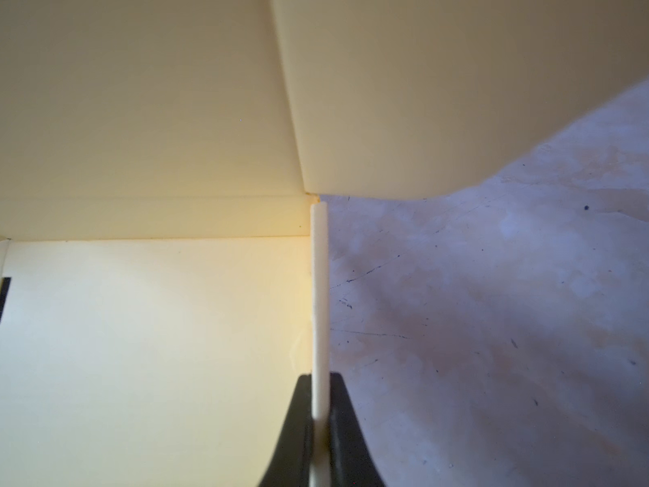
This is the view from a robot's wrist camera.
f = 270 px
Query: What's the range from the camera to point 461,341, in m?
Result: 0.212m
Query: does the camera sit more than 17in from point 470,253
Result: no
